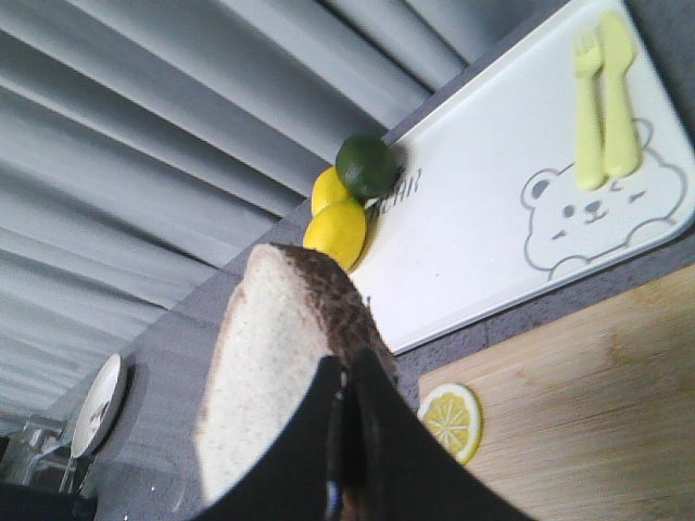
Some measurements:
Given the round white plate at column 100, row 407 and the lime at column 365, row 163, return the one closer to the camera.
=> the lime
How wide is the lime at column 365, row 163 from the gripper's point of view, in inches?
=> roughly 2.8 in
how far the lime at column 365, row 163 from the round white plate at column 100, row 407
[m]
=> roughly 0.889 m
